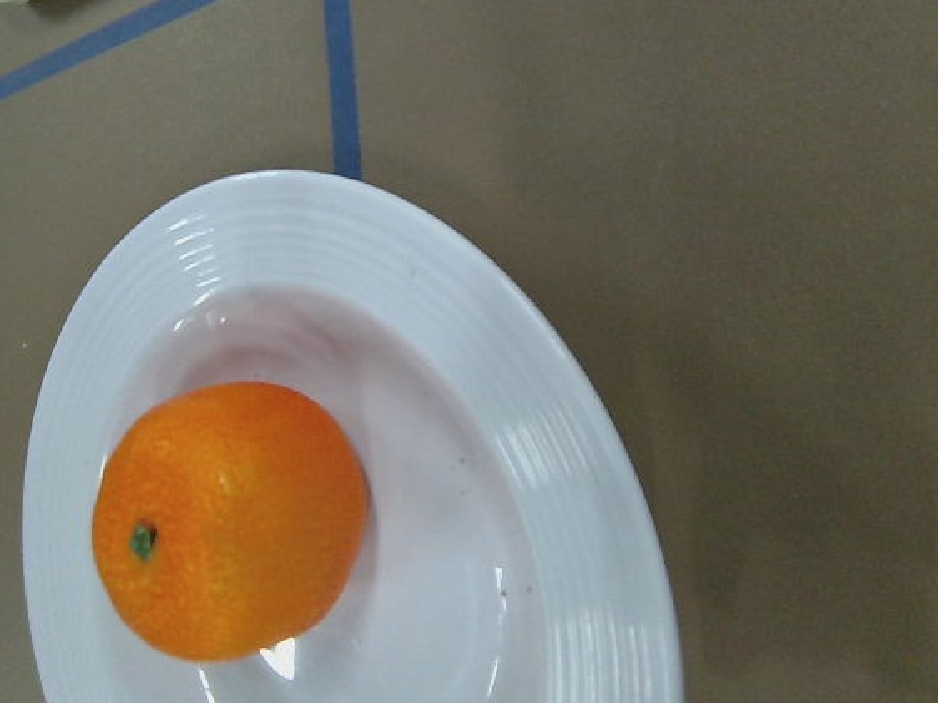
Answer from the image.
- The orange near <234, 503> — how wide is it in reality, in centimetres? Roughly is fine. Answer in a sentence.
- A grasp on the orange near <234, 503> requires a jaw opening of about 7 centimetres.
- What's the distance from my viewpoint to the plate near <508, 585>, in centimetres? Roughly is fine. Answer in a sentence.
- The camera is separated from the plate near <508, 585> by 19 centimetres.
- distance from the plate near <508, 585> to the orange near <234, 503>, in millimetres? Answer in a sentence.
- The plate near <508, 585> and the orange near <234, 503> sit about 71 millimetres from each other.
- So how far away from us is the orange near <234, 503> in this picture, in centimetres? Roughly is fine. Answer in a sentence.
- From where the picture was taken, the orange near <234, 503> is about 18 centimetres away.
